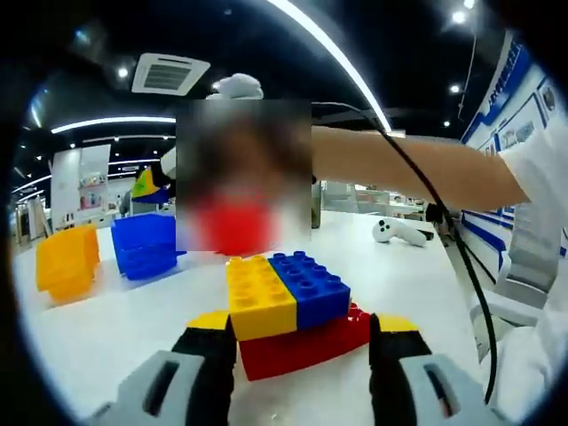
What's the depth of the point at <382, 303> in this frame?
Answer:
approx. 0.17 metres
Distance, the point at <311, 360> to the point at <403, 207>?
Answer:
approx. 2.36 metres
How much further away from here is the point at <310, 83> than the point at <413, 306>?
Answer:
approx. 2.39 metres
